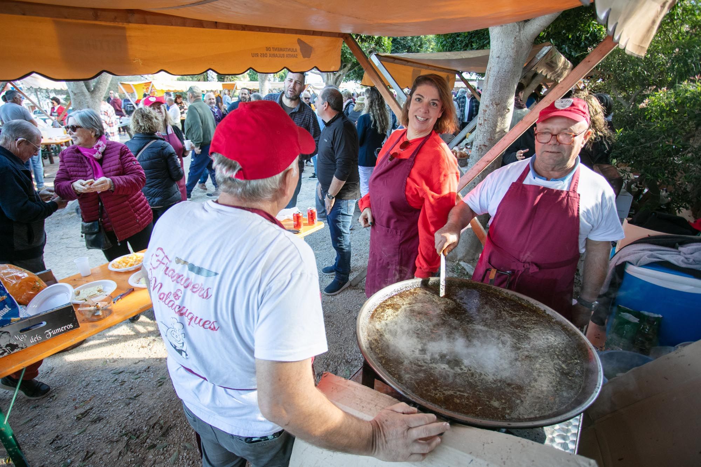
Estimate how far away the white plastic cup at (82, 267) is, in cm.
271.1
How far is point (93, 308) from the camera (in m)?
2.24
